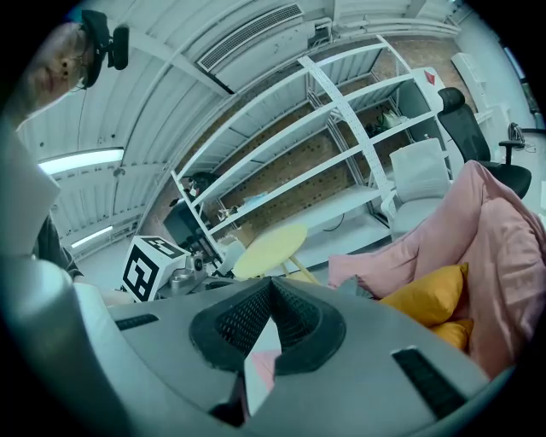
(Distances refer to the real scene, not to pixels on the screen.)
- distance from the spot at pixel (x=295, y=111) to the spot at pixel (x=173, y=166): 249 cm.
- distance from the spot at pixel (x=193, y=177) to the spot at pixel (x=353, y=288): 187 cm.
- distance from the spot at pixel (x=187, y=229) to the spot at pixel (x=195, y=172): 104 cm.
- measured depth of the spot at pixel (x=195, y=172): 169 cm.
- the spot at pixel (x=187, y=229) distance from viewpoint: 208 cm.
